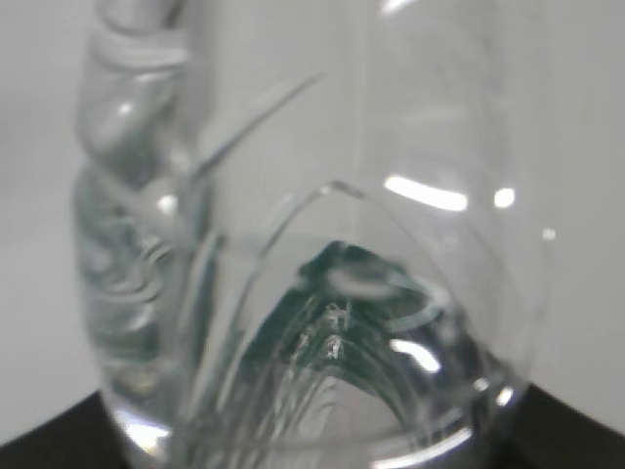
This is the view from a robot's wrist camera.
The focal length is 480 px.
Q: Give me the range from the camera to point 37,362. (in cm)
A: The estimated depth of point 37,362 from the camera is 33.1 centimetres.
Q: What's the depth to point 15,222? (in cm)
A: Point 15,222 sits 28.5 centimetres from the camera.
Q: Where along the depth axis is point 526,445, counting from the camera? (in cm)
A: The estimated depth of point 526,445 from the camera is 6.3 centimetres.
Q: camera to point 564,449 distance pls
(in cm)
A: Measured from the camera, point 564,449 is 6.1 centimetres away.
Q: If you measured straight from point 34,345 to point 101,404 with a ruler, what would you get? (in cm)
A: The Euclidean distance from point 34,345 to point 101,404 measures 29.8 centimetres.
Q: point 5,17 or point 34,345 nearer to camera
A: Of point 34,345 and point 5,17, the one nearer the lens is point 5,17.
